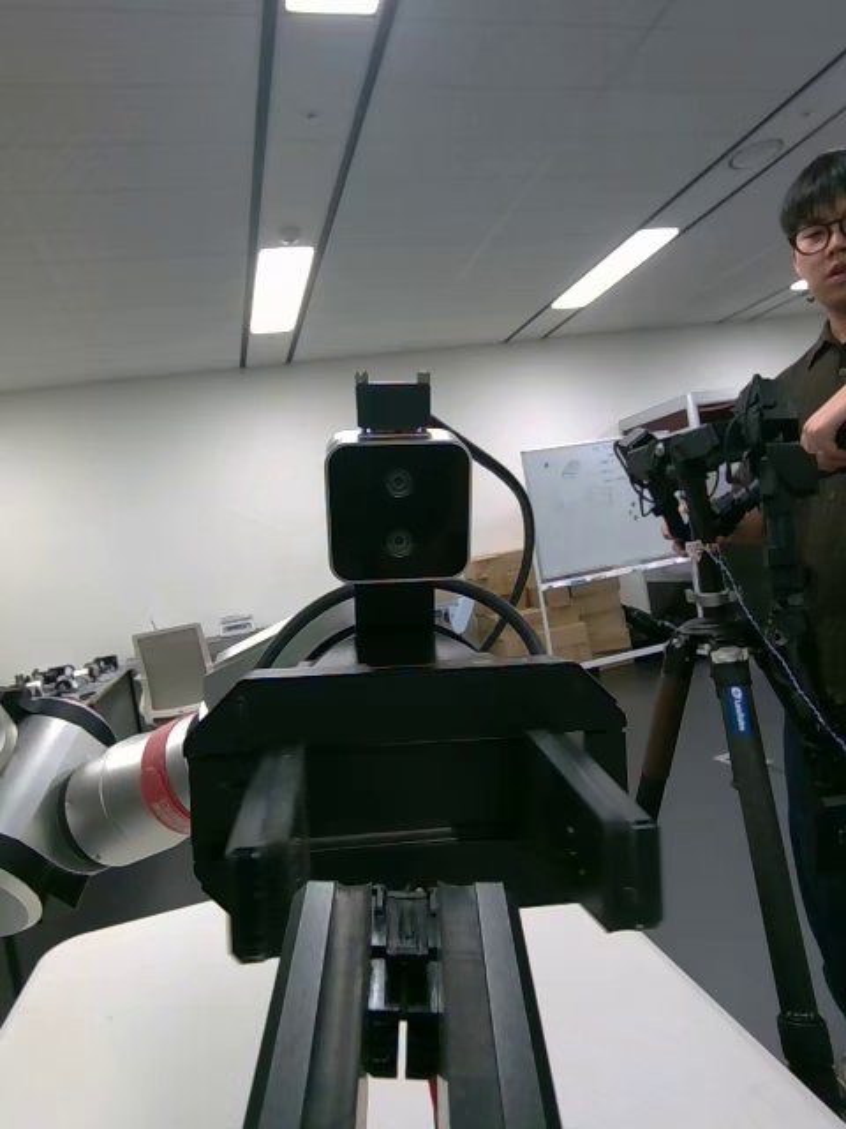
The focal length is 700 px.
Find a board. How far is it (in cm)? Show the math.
Position in the image: (582, 507)
Edges: (584, 443), (606, 568)
Span in the image = sqrt((606 - 584)^2 + (568 - 443)^2) = 127 px
Real span: about 88.9 cm
Distance = focal length * real span / span in the image = 700 * 88.9 / 127 = 490.0 cm
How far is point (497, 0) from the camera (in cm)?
219.1
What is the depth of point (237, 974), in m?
0.822
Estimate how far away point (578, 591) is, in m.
4.937
